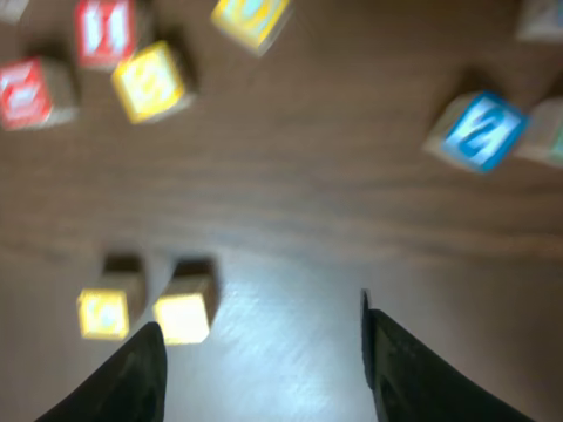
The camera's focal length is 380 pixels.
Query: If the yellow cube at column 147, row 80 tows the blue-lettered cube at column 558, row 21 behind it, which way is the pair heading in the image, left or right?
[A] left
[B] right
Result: A
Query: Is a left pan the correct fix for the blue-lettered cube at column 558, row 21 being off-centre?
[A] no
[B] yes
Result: A
